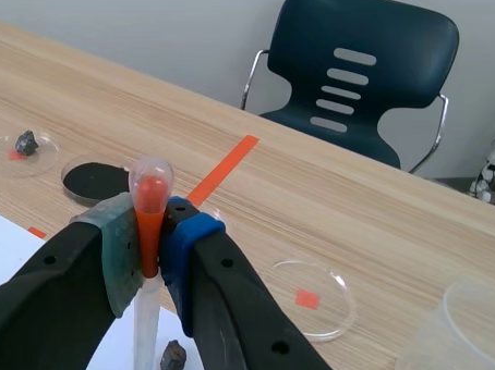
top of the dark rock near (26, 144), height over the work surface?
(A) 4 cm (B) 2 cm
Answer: (B)
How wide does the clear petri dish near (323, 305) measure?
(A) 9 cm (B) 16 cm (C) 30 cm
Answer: (A)
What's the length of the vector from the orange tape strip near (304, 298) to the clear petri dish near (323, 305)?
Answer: 2 cm
